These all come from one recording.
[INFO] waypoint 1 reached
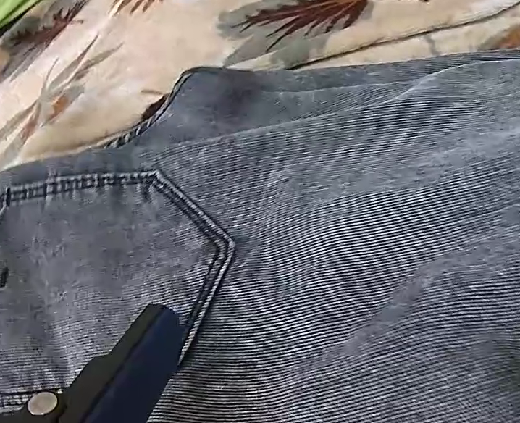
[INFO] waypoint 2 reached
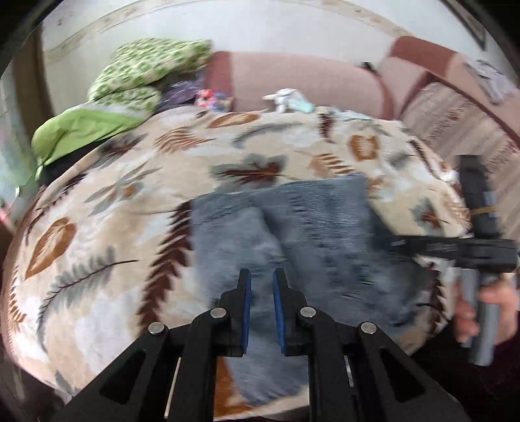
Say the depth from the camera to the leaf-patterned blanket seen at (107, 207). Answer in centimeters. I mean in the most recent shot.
27.4 centimetres from the camera.
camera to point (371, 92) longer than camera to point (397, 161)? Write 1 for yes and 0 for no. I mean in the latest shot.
1
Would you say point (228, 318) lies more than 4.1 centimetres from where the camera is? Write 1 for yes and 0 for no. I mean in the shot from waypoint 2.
1
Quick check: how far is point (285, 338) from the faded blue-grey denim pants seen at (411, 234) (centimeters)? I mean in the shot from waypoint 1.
Around 6.0 centimetres.
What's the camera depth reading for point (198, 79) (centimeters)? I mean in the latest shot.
The camera is 54.6 centimetres from point (198, 79).
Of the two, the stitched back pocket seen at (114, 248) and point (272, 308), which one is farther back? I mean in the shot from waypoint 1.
The stitched back pocket seen at (114, 248), by depth.
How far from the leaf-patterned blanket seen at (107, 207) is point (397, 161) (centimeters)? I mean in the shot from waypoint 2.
The distance is about 67.5 centimetres.
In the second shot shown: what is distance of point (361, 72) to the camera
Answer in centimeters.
The depth is 58.8 centimetres.
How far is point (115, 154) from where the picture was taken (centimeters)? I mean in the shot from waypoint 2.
It's 39.1 centimetres away.
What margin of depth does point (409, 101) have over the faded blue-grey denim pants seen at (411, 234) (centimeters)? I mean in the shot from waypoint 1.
Approximately 3.1 centimetres.
